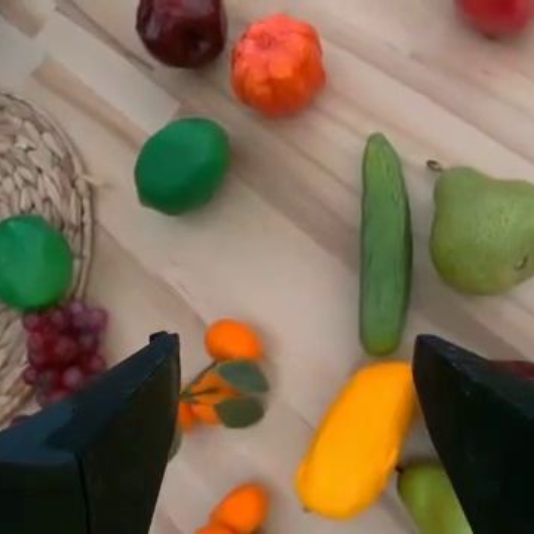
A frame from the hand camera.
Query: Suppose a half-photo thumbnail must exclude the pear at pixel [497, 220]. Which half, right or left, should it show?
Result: Left.
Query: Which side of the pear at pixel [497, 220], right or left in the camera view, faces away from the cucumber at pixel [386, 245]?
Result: Right.
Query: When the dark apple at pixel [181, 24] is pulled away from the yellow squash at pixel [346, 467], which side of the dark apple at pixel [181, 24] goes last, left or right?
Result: Right.
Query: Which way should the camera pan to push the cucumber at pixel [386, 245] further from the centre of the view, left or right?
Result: Left.
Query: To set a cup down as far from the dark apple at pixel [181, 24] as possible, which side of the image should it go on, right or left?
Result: Right.
